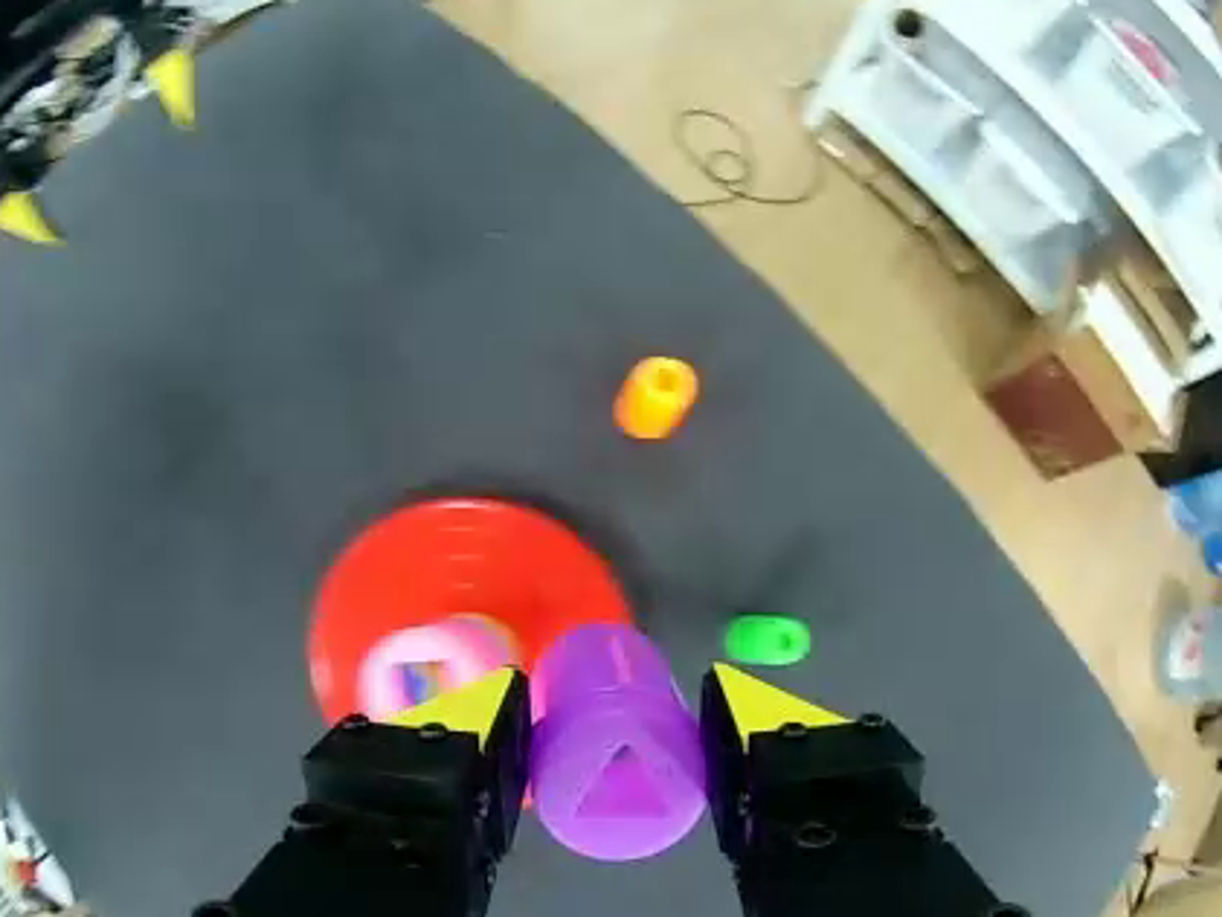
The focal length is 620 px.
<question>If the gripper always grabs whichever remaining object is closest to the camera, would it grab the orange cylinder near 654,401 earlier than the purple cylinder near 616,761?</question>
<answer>No.</answer>
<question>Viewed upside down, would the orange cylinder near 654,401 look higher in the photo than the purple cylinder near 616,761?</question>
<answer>No.</answer>
